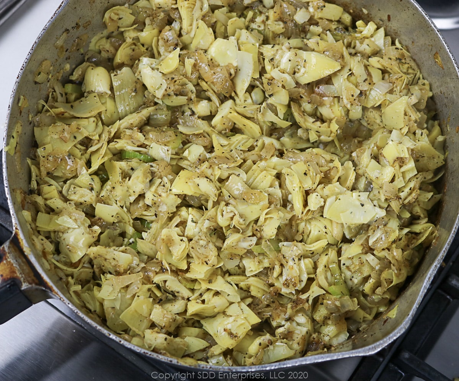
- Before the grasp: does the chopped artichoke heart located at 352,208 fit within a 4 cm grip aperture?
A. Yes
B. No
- A. Yes
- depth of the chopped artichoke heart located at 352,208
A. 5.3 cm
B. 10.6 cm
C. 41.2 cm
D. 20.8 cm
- C. 41.2 cm
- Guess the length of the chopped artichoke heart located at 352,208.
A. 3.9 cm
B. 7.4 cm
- A. 3.9 cm
